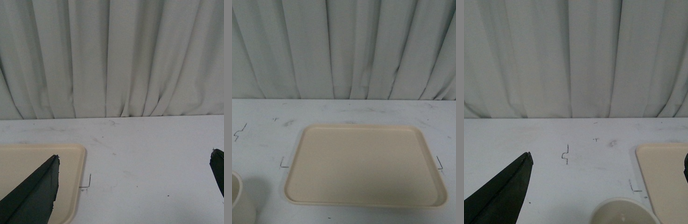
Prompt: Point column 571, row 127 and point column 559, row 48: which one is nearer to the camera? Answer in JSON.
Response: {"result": "point column 559, row 48"}

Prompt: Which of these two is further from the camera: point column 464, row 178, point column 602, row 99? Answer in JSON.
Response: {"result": "point column 602, row 99"}

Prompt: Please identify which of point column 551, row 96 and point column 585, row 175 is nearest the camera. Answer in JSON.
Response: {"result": "point column 585, row 175"}

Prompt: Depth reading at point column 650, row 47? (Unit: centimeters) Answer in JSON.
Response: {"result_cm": 44.3}

